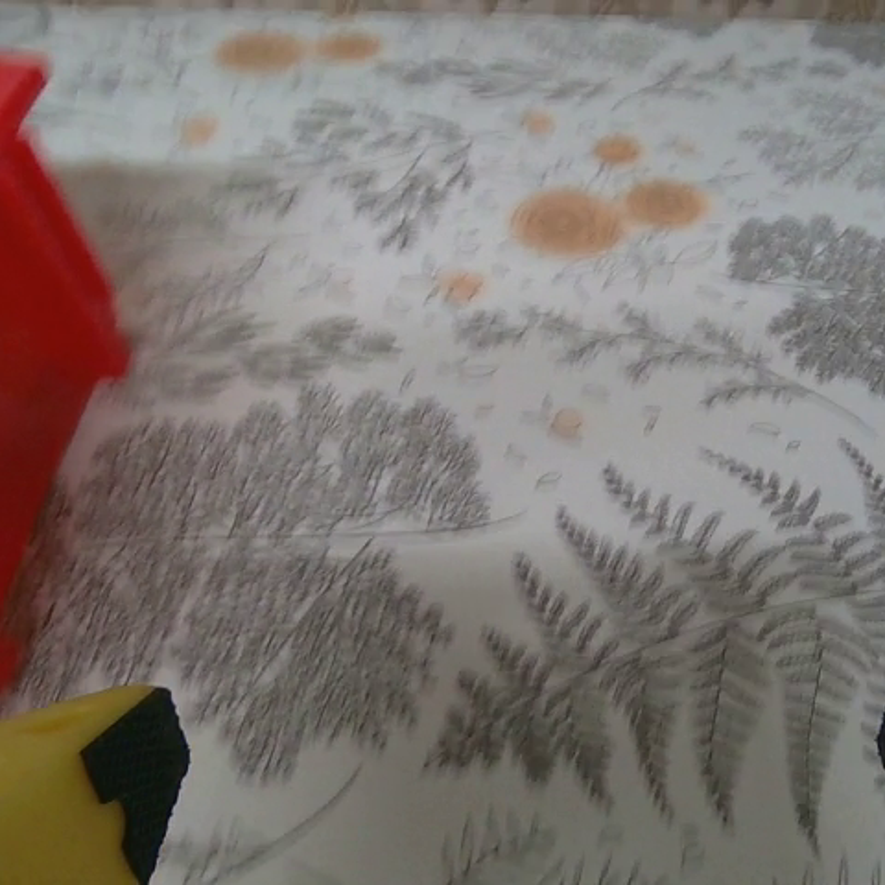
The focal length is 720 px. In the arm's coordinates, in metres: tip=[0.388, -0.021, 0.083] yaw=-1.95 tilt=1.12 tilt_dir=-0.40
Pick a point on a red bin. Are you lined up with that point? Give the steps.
Red bin: at (4, 277)
Spot straight below the gripper: (519, 828)
Error right in the image ≈ -0.113 m
Error up in the image ≈ 0.095 m
Image right, in the arm's axes = (cos(yaw), sin(yaw)) = (cos(-1.95), sin(-1.95)) = (-0.370, -0.929)
Image up, in the arm's axes = (-sin(yaw), cos(yaw)) = (0.929, -0.370)
Move = error right × image right + error up × image up = -0.113 × (-0.370, -0.929) + 0.095 × (0.929, -0.370) = (0.130, 0.070) m
Target = tip + move = (0.388, -0.021) + (0.130, 0.070) = (0.518, 0.049) m
Length of the move = √(0.130² + 0.070²) = 0.148 m
Lined up (within 0.02 m)? 0.148 ≥ 0.02, so no
